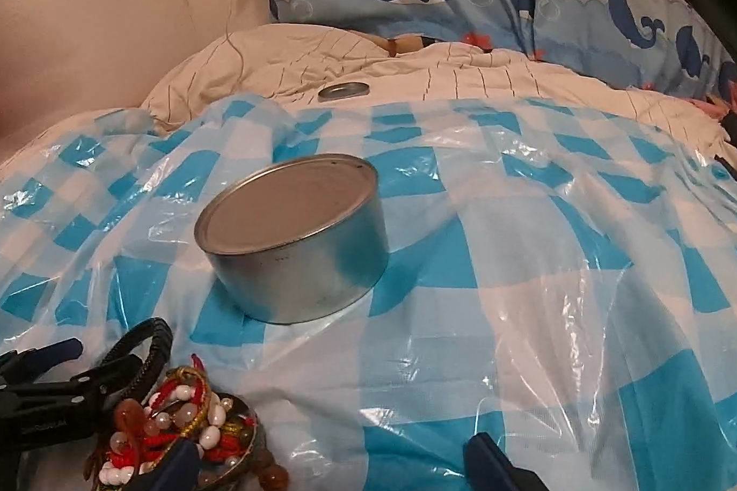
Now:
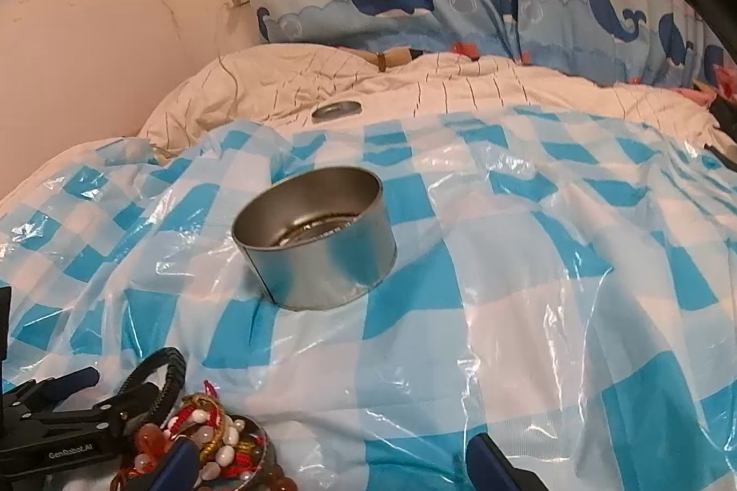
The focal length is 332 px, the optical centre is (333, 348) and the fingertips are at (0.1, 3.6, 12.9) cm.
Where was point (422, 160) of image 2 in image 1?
[433, 139]
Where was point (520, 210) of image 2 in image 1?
[537, 193]
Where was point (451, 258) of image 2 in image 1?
[464, 235]
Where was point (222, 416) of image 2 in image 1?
[208, 392]
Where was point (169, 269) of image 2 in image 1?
[162, 236]
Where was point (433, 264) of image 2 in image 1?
[446, 240]
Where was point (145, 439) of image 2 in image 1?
[123, 415]
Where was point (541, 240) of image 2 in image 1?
[560, 226]
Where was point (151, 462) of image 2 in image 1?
[127, 441]
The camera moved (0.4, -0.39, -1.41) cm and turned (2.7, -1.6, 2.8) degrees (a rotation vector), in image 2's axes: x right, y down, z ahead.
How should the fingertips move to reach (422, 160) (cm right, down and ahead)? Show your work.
Match in image 1: (433, 139)
Lens distortion: too large to triangulate
Depth ≈ 26.4 cm
Right of the camera ≈ 8.3 cm
Down from the camera ≈ -17.5 cm
From the fingertips = (right, down, depth) − fingertips = (8.3, -17.5, 26.4) − (0.1, 3.6, 12.9) = (8.2, -21.1, 13.5) cm
Is that point where the fingertips would close? no
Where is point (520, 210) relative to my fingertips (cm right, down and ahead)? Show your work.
Match in image 1: (537, 193)
Lens distortion: too large to triangulate
Depth ≈ 16.0 cm
Right of the camera ≈ 11.0 cm
Down from the camera ≈ -8.2 cm
From the fingertips = (right, down, depth) − fingertips = (11.0, -8.2, 16.0) − (0.1, 3.6, 12.9) = (10.9, -11.8, 3.1) cm
Is that point where the fingertips would close? no
